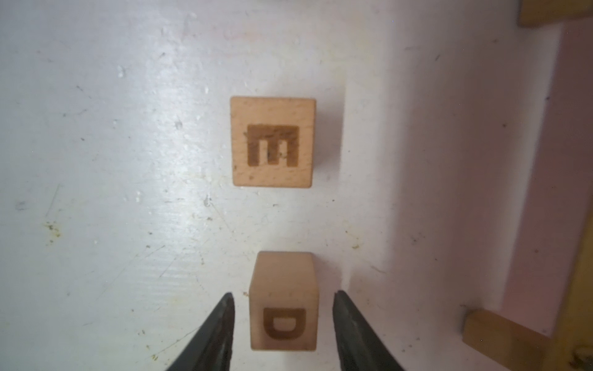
Question: Shift the hand to face the letter block @ (283, 289): how much over and up or down? Use cm.
Answer: Left 0.2 centimeters; up 1.1 centimeters

